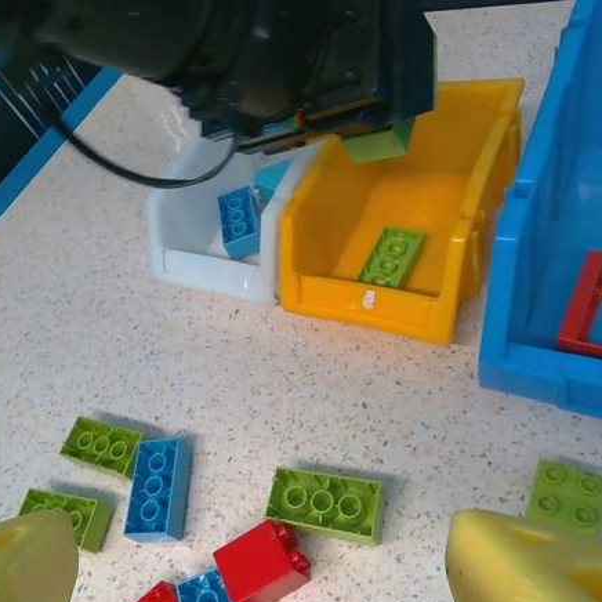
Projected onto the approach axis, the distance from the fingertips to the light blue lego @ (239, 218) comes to 38.4 cm.
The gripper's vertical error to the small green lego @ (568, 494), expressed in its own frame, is 11.5 cm down.
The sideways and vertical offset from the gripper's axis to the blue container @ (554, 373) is 14.5 cm right and 6.0 cm down.
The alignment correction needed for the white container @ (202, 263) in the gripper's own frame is 4.1 cm left and 6.1 cm down.
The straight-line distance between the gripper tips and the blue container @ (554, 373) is 22.4 cm.
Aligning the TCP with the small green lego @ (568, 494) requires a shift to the right.
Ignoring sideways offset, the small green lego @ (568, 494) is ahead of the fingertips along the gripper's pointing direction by 13.6 cm.
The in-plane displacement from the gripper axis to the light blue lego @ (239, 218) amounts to 1.4 cm left and 4.0 cm down.
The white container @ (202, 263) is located 33.8 cm from the end effector's fingertips.
